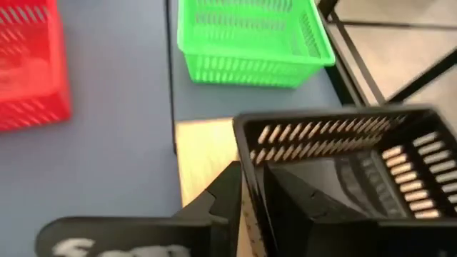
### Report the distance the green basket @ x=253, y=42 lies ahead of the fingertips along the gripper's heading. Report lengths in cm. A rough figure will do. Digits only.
22

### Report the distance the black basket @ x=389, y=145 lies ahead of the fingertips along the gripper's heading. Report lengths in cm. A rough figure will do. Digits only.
7

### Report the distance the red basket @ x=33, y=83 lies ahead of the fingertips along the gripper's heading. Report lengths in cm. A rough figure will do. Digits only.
12

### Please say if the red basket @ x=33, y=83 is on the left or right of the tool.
left

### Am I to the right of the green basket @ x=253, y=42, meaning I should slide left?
No

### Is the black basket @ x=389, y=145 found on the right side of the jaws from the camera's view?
Yes

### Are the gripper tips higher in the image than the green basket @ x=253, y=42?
No

